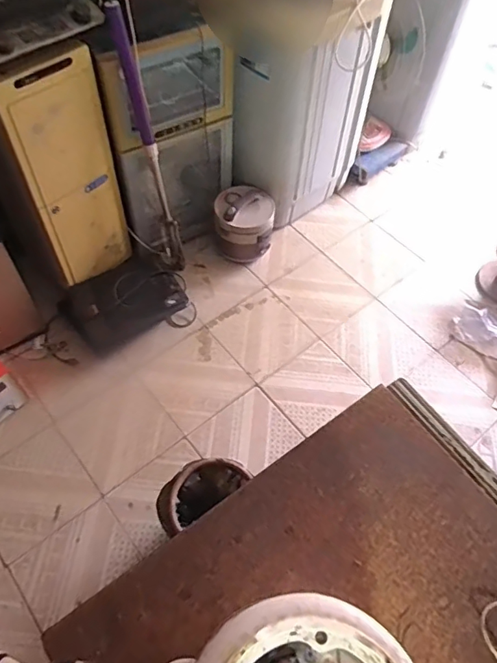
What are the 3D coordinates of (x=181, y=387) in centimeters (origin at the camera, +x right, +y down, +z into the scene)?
(-21.6, 18.1, 161.0)

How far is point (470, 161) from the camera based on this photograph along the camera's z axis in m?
2.269

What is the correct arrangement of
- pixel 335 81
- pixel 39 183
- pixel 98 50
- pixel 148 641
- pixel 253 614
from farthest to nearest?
pixel 335 81
pixel 39 183
pixel 98 50
pixel 148 641
pixel 253 614

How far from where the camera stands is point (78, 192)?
143.3cm

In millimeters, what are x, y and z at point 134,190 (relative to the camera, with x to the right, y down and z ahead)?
(-358, -443, 1570)

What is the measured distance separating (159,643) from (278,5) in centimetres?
145.7

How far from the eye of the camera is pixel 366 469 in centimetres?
73.1

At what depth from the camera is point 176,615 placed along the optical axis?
0.629 meters

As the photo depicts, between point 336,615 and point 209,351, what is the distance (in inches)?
48.09

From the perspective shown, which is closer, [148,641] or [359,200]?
[148,641]

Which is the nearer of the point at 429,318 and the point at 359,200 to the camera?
the point at 429,318

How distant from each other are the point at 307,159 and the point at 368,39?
39.2cm

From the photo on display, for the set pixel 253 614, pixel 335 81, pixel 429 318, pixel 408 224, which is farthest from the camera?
pixel 408 224

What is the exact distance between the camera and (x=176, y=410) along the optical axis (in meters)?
1.574

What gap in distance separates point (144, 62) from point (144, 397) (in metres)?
0.948

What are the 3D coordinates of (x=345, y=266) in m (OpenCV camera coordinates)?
(0.374, -0.249, 1.928)

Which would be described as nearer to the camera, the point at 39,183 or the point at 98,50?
the point at 98,50

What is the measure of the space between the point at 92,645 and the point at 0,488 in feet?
3.207

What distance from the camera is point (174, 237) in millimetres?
1677

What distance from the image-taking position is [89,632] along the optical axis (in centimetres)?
61.3

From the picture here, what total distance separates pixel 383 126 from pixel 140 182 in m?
1.096

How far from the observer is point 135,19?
1170 mm

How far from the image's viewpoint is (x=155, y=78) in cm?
131.8
